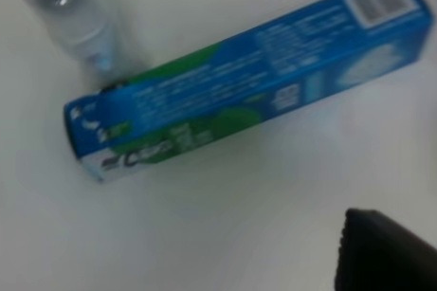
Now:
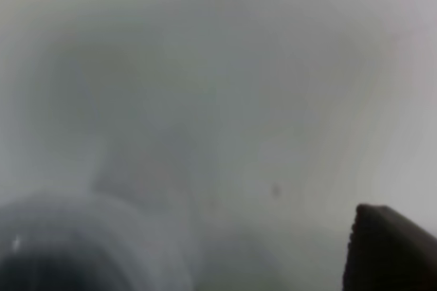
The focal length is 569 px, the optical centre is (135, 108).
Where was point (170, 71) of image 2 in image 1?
[118, 8]
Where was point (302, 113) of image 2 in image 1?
[183, 2]
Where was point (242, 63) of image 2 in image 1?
out of view
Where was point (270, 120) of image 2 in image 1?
[169, 10]
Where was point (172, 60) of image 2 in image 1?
[117, 3]
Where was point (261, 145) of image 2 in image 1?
[168, 21]
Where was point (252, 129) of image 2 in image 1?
[162, 16]
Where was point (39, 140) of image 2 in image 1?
[67, 57]
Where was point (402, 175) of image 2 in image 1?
[234, 9]
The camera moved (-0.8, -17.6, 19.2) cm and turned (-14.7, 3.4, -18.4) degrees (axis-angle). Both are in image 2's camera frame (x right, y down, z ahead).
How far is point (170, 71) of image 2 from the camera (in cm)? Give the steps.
Same point in image 1: (118, 8)
Lens distortion: small
With the camera's turn undone = (118, 8) rotated by (14.7, -3.4, 18.4) degrees = (142, -157)
Disparity in y = -157 - 71 = -228 px
Pixels from centre = -157 - 108 = -265 px
Depth = (focal length × move down - pixels from centre × move ahead) / disparity = (569 × (-17.6) - (-265) × 19.2) / (-228) = (-10014.4 - (-5088)) / (-228) = -4926.4 / (-228) = 21.6 cm
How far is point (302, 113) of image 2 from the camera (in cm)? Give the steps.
Same point in image 1: (183, 2)
Lens distortion: small
With the camera's turn undone = (183, 2) rotated by (14.7, -3.4, 18.4) degrees = (210, -139)
Disparity in y = -139 - 113 = -252 px
Pixels from centre = -139 - 108 = -247 px
Depth = (focal length × move down - pixels from centre × move ahead) / disparity = (569 × (-17.6) - (-247) × 19.2) / (-252) = (-10014.4 - (-4742.4)) / (-252) = -5272 / (-252) = 20.9 cm
